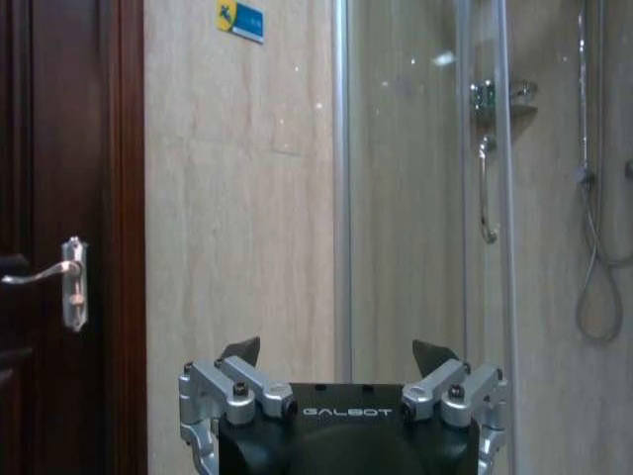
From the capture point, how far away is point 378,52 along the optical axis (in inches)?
33.42

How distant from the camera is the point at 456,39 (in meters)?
0.66

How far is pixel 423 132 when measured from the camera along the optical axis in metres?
0.72

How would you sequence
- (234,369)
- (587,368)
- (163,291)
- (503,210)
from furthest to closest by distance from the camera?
(587,368) > (163,291) > (503,210) > (234,369)

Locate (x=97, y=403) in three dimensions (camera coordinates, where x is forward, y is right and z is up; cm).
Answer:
(67.2, -47.2, -25.6)

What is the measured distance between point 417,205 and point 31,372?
83.0cm

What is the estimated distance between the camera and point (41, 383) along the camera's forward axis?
0.63 m

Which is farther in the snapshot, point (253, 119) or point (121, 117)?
point (253, 119)

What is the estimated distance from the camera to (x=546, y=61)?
4.047ft

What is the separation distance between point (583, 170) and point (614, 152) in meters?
0.10

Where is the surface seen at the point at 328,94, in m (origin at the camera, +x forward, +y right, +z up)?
(0.925, 0.021, 0.314)

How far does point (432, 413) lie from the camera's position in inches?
4.82

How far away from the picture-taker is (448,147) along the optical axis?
0.67 metres

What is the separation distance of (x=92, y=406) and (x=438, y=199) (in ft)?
2.62

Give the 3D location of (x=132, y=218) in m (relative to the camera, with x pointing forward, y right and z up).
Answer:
(0.627, -0.371, 0.033)

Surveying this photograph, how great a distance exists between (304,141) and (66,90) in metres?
0.52

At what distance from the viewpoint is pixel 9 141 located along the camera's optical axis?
605 millimetres

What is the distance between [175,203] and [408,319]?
0.55 m

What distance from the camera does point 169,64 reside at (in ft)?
2.26

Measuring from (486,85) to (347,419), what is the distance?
0.65 m

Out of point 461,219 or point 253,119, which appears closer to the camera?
point 461,219

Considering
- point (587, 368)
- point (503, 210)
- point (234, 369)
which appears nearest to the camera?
point (234, 369)

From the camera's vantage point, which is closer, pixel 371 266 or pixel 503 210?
pixel 503 210
